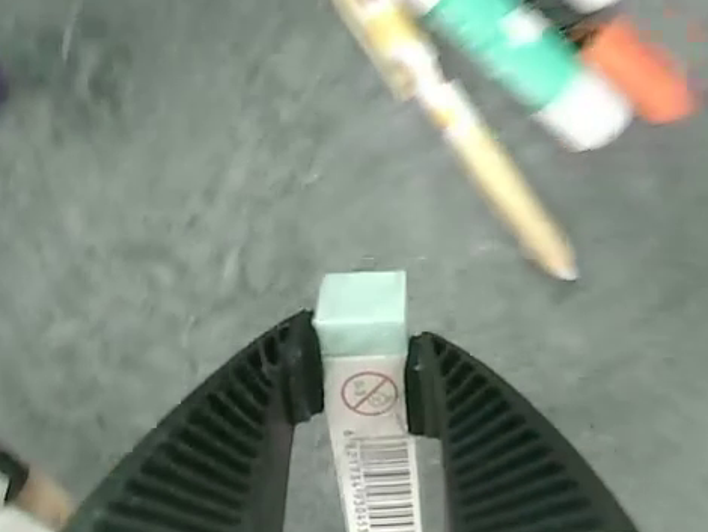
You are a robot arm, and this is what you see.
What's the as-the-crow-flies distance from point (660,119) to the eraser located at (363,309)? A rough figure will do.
The estimated distance from the eraser located at (363,309) to point (660,119) is 15 cm.
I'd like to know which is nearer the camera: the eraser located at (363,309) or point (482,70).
In the depth comparison of the eraser located at (363,309) and point (482,70), the closer one is the eraser located at (363,309).
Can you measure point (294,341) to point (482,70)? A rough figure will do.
Point (294,341) and point (482,70) are 13 cm apart.
